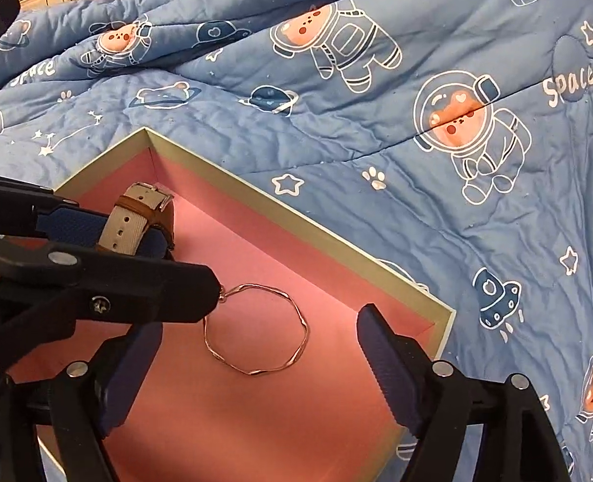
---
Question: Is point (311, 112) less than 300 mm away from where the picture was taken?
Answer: yep

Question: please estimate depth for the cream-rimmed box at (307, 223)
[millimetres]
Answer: The depth is 136 mm.

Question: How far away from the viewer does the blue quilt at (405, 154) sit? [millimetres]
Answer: Maybe 220 mm.

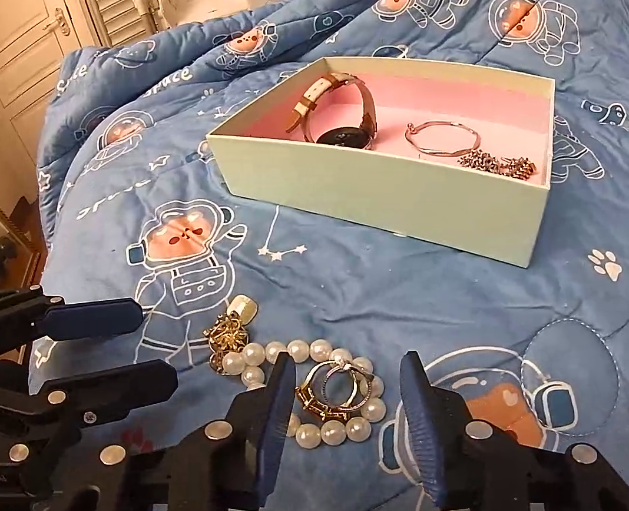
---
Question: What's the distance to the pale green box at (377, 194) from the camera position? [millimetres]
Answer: The pale green box at (377, 194) sits about 176 mm away.

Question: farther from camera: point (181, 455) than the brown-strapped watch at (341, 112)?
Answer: nope

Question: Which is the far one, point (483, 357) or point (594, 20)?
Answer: Point (594, 20) lies farther out.

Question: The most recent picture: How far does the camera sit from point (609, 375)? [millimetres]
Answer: That's 110 mm.

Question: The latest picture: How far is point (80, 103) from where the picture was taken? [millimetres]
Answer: I'd say 373 mm.

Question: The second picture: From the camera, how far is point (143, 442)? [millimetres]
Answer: 126 mm from the camera.

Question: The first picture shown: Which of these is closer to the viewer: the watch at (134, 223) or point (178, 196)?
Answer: The watch at (134, 223) is closer.

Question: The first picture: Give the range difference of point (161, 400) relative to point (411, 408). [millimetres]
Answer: Looks like 52 mm.

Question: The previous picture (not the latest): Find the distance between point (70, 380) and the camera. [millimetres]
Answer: Roughly 57 mm.

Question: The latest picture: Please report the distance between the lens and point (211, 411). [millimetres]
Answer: Close to 136 mm.

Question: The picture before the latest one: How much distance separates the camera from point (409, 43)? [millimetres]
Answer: 178 mm from the camera.

